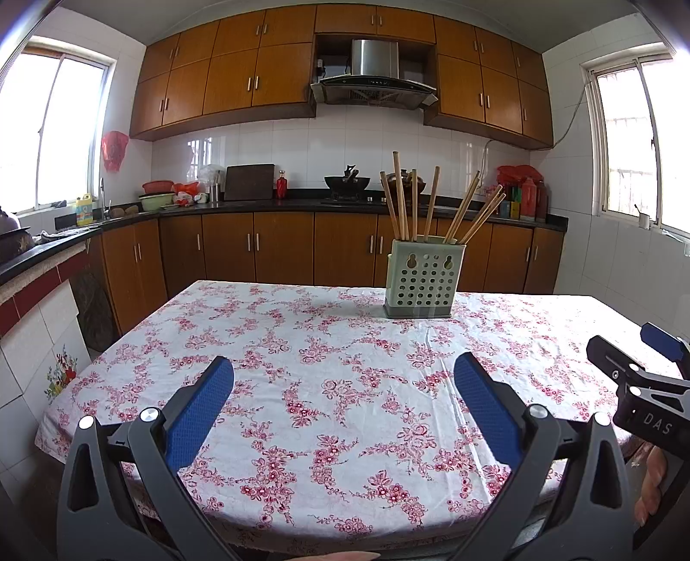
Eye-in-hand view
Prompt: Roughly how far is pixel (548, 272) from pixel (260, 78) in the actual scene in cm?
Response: 260 cm

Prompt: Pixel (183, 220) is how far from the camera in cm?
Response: 153 cm

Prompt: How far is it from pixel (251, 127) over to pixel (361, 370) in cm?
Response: 222 cm

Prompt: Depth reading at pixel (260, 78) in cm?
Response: 141 cm

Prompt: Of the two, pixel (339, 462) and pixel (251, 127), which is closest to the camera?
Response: pixel (339, 462)

